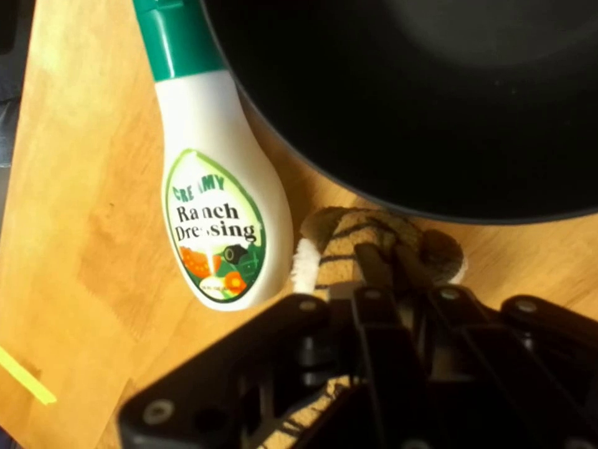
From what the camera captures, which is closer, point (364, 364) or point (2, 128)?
point (364, 364)

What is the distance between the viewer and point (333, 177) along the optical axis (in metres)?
0.148

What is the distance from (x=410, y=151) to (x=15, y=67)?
655 mm

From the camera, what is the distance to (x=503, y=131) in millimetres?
159

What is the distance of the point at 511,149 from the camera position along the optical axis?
0.498ft

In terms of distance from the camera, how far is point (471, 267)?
0.674ft

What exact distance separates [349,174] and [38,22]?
225 mm

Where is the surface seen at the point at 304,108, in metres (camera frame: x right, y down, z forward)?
(0.002, -0.040, 0.160)

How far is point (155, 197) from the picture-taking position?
27.4 cm

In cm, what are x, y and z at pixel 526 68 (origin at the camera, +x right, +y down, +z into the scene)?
(8.2, -5.6, 16.5)

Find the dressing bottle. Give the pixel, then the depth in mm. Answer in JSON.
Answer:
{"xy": [213, 187], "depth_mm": 202}

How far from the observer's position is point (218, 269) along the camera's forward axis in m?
0.215

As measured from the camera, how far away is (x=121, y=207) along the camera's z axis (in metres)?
0.290

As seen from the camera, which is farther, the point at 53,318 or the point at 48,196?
the point at 53,318

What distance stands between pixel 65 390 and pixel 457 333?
1.337ft

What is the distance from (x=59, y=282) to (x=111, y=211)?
3.86 inches

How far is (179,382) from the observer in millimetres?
92

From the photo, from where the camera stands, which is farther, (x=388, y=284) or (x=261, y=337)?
(x=388, y=284)
